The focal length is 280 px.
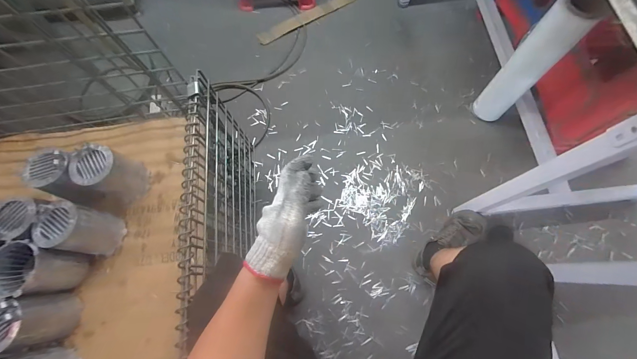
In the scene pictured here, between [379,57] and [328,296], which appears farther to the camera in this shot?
[379,57]

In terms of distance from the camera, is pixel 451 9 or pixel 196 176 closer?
pixel 196 176

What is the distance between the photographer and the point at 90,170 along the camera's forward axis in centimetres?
55.2

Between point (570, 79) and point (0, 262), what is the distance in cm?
146.1

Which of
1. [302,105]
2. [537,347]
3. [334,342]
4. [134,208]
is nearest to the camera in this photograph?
[537,347]

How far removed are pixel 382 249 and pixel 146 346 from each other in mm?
698

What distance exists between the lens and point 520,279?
0.435 metres

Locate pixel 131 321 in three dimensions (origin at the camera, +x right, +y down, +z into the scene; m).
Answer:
(-0.376, 0.284, 0.557)

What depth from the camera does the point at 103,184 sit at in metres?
0.550

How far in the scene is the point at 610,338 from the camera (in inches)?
31.46

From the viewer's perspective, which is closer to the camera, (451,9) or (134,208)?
(134,208)

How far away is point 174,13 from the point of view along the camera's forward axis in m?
1.139

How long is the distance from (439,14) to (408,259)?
1072 millimetres

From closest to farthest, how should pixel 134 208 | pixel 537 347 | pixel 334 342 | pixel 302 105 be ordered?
pixel 537 347
pixel 134 208
pixel 334 342
pixel 302 105

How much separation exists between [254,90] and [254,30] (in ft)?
1.068

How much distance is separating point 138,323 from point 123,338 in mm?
33

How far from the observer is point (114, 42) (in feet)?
1.559

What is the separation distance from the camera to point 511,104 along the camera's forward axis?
38.91 inches

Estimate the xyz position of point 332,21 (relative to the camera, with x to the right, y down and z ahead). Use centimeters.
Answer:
(6.5, -73.1, 128.5)

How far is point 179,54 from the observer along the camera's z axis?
3.741ft

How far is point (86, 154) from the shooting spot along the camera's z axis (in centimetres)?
54.8

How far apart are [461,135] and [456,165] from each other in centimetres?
13.0

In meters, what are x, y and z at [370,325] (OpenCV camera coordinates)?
(0.162, 0.461, 0.873)
